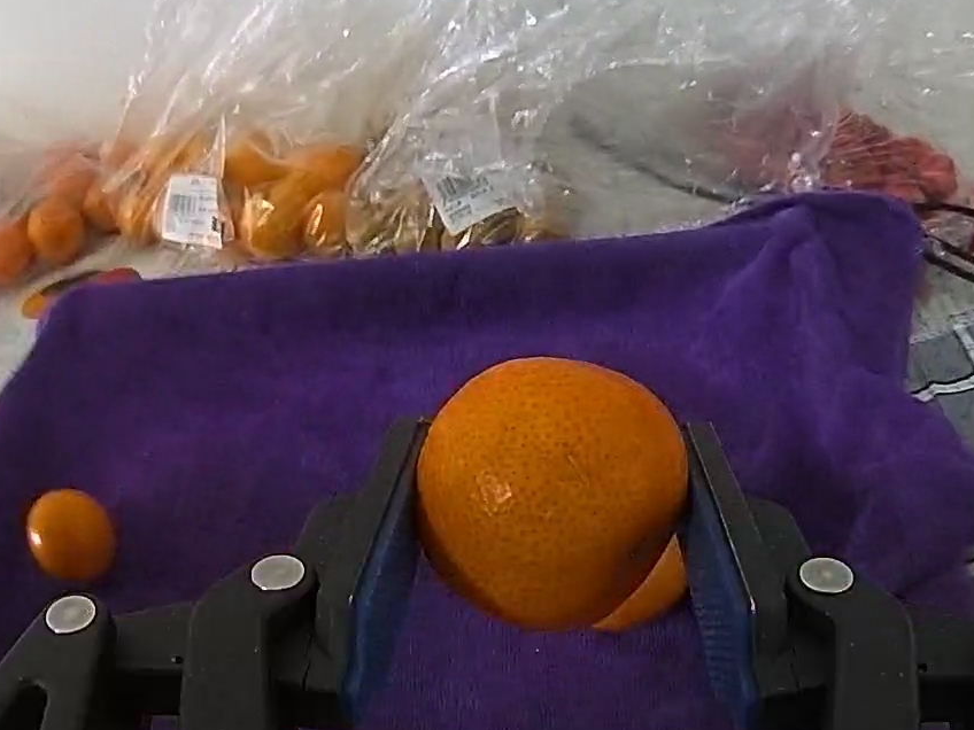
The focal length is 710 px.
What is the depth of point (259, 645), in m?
0.061
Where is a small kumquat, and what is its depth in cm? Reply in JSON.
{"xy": [71, 530], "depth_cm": 18.2}
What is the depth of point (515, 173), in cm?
30.7
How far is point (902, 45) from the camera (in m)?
0.343
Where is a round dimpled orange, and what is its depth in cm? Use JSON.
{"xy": [551, 490], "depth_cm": 9.0}
